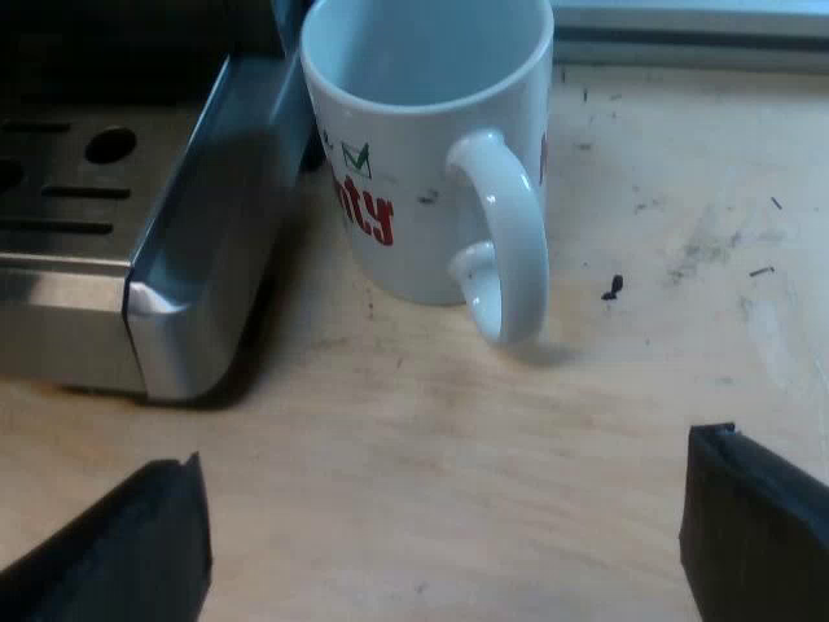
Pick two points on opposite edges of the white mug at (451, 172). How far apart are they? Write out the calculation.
True span ≈ 7.4 cm
Edge pixels: (333, 172), (544, 172)
Apparent span = 544 - 333 = 211 px
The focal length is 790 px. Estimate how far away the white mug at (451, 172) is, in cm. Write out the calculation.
Depth = focal length × true span / apparent span = 790 × 7.4 / 211 = 27.7 cm
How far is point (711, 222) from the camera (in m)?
0.319
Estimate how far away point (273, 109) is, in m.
0.296
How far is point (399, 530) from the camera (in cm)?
25.5
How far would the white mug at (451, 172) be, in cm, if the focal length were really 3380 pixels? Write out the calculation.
Depth = focal length × true span / apparent span = 3380 × 7.4 / 211 = 118.5 cm
